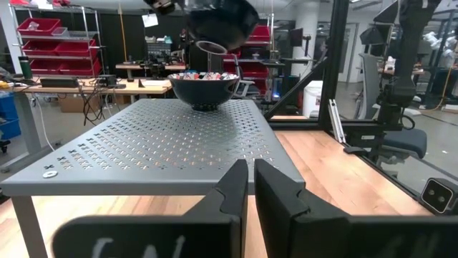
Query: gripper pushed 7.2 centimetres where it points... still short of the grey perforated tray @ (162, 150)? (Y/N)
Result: Y
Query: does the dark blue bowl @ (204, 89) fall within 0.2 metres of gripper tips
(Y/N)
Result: N
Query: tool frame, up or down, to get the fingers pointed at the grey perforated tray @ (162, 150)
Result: down
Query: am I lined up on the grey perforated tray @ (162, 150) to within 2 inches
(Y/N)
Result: N
